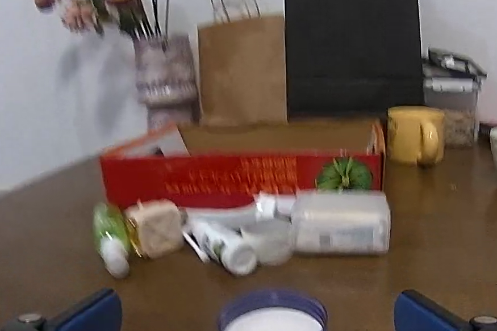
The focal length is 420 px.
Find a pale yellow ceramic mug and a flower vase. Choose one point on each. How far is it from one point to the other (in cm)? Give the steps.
Pale yellow ceramic mug: at (415, 128), depth ≈ 60.9 cm
Flower vase: at (166, 69), depth ≈ 84.1 cm
Offset across the image ≈ 46.0 cm
Depth offset = 84.1 - 60.9 = 23.2 cm
Straight-line distance = √(offset across the image² + depth offset²) = √(46.0² + 23.2²) = 51.5 cm
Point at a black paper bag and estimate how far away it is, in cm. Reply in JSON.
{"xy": [351, 33], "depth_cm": 72.1}
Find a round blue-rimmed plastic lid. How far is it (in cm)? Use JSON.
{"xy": [273, 330], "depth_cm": 24.7}
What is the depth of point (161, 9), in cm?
91.6
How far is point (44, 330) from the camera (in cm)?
8.7
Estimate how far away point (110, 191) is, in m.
0.498
